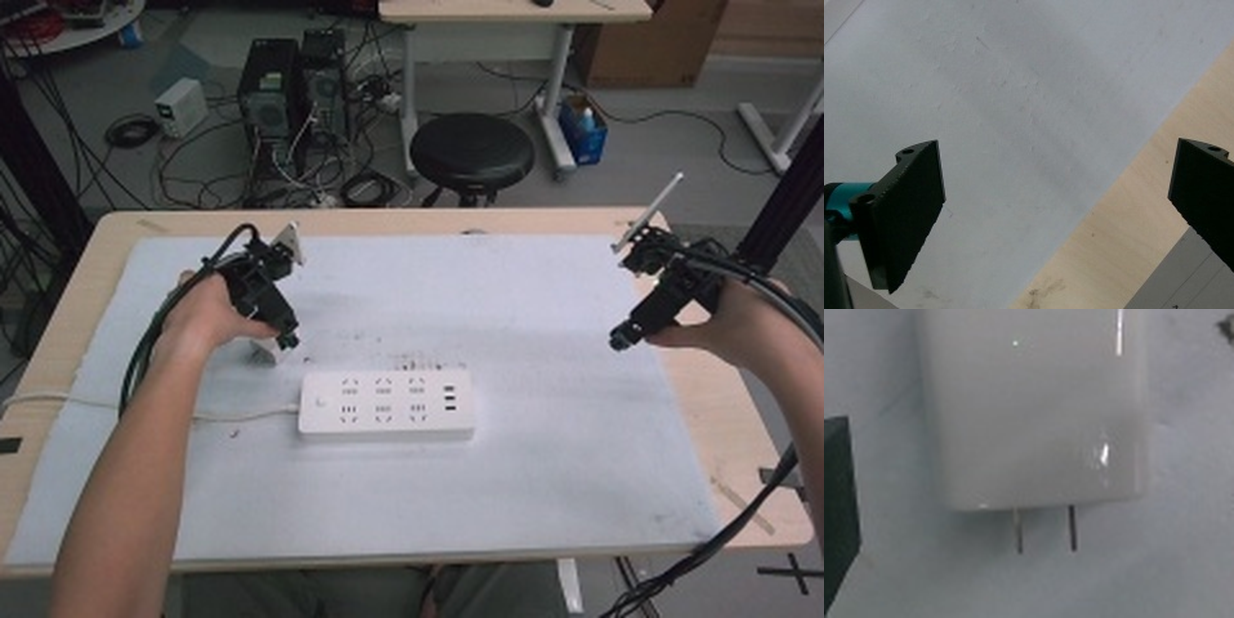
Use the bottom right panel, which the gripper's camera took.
the small white plug adapter @ (x=1031, y=387) distance from viewpoint (centimeters): 11.5
the spot at (x=1059, y=398) distance to camera (centimeters): 11.6
depth to the spot at (x=1164, y=580) (centimeters): 15.8
range to the spot at (x=1169, y=478) (centimeters): 15.0
depth reading for the spot at (x=1174, y=530) (centimeters): 15.4
sensor-to-spot at (x=1081, y=545) distance (centimeters): 15.5
the spot at (x=1111, y=547) camera depth (centimeters): 15.5
distance from the spot at (x=1059, y=398) to the spot at (x=1081, y=545) (centimeters): 5.2
